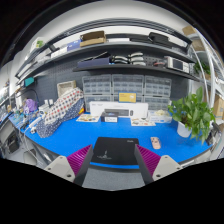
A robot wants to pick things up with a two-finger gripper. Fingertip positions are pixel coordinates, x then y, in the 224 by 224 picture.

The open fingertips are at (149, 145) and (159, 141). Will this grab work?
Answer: Yes

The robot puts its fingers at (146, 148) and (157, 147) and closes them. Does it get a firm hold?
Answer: No

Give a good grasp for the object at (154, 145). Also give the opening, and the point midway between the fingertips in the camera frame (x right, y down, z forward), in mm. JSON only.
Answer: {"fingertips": [[149, 143], [160, 143]], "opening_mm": 70, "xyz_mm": [264, 196, 467]}

